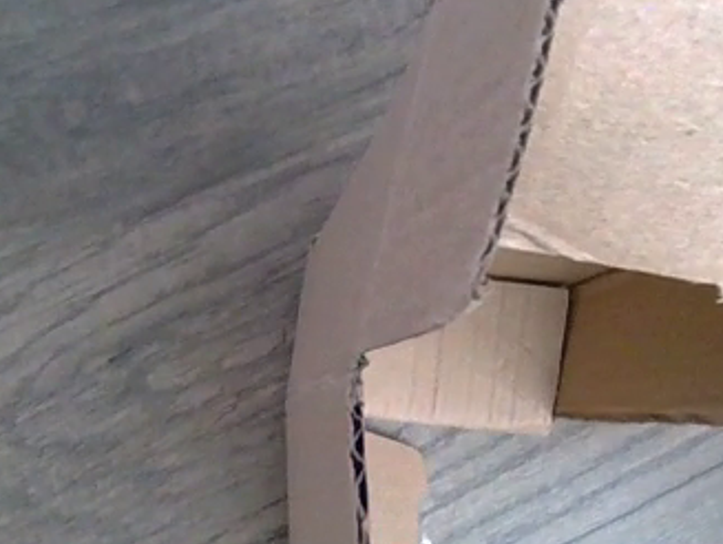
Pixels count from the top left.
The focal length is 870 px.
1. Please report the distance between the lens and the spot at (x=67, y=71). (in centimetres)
Close to 28.9 centimetres.
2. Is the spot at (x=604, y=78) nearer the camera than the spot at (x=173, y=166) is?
Yes.
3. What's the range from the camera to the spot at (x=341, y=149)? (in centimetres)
Depth: 30.2 centimetres.
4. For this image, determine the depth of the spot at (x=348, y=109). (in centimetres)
Somewhere near 30.5 centimetres.
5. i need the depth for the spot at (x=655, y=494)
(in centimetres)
It's about 30.3 centimetres away.
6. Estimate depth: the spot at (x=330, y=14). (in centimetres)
That's 31.0 centimetres.
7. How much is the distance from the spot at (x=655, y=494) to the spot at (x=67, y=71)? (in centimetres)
I get 24.7 centimetres.
